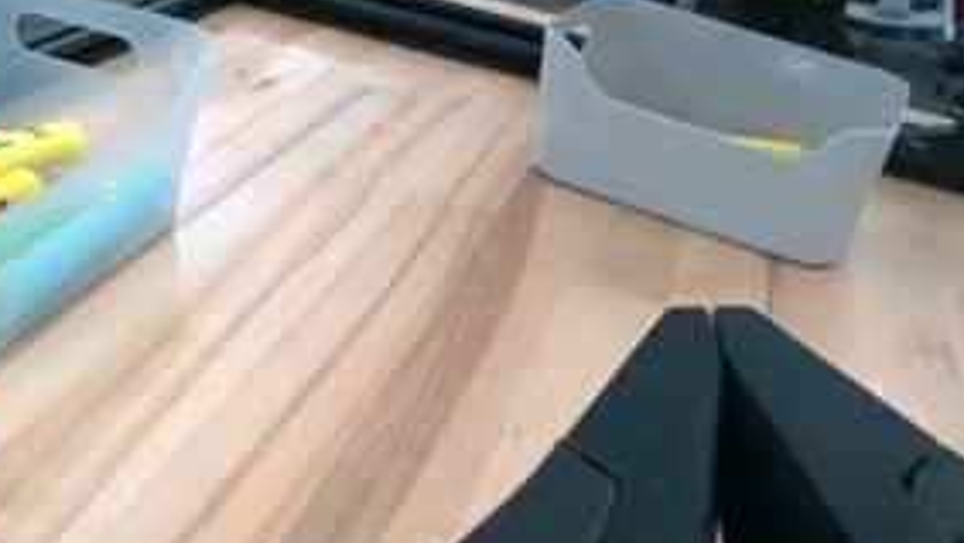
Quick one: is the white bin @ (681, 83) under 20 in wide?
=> Yes
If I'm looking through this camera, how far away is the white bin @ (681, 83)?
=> The white bin @ (681, 83) has a depth from the camera of 26.9 in.
